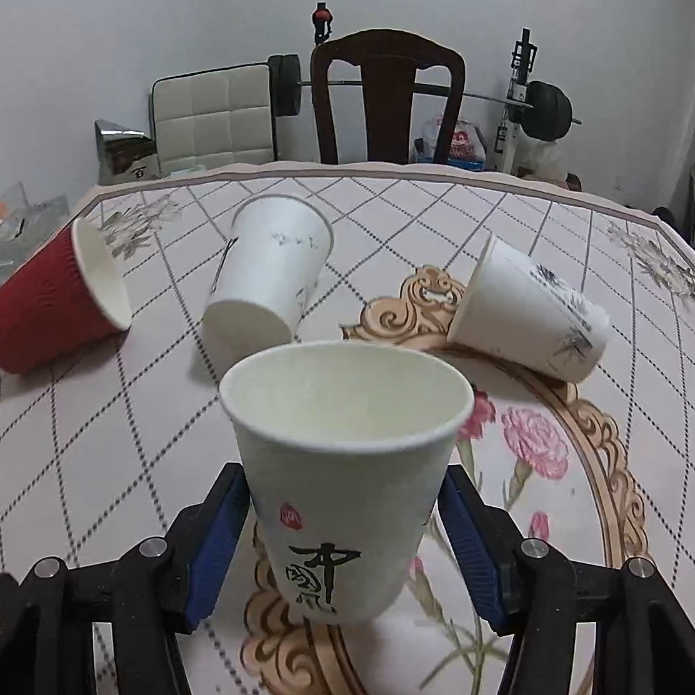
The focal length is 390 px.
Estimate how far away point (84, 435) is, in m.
0.20
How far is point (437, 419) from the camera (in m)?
0.10
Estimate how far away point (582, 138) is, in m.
1.77
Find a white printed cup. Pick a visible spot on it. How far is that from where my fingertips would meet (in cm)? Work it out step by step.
Where the fingertips would meet: at (346, 478), depth ~ 12.9 cm
White printed cup: at (281, 240), depth ~ 21.6 cm
Ahead = object depth - fingertip depth = 21.6 - 12.9 = 8.7 cm
Right of the fingertips ~ -3.7 cm
Down from the fingertips ~ -11.4 cm
Total distance = sqrt(ahead**2 + right**2 + down**2) = sqrt(8.7**2 + (-3.7)**2 + (-11.4)**2) = 14.8 cm
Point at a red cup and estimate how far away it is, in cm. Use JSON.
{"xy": [65, 299], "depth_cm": 19.0}
